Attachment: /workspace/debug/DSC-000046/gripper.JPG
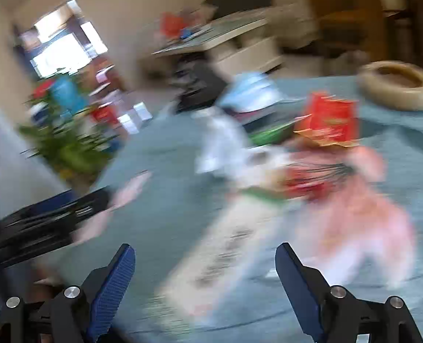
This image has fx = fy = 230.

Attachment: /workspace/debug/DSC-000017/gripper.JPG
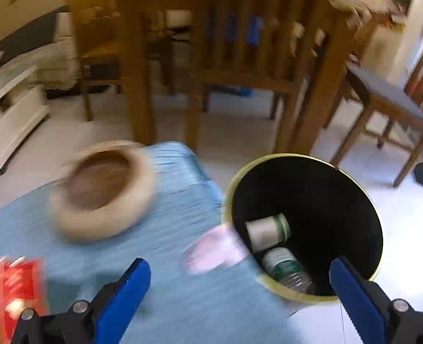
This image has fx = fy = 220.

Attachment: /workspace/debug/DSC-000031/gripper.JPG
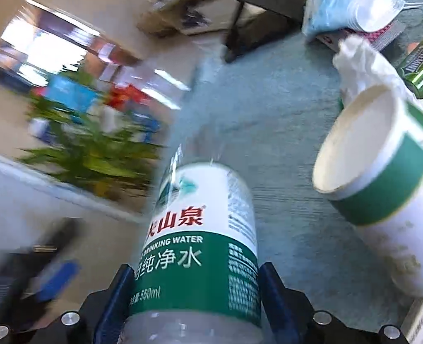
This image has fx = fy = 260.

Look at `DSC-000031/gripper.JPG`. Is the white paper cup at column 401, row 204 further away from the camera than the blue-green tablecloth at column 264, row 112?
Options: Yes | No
No
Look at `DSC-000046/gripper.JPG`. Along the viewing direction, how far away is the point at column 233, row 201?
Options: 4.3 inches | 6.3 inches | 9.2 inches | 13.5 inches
9.2 inches
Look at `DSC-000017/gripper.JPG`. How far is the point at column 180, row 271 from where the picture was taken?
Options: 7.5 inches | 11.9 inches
7.5 inches
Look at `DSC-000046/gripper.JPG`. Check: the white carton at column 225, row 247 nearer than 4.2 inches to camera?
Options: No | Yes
No
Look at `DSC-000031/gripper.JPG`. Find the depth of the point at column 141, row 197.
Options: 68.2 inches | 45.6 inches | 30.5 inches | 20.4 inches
30.5 inches
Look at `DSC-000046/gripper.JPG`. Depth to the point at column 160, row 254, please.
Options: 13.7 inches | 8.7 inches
8.7 inches
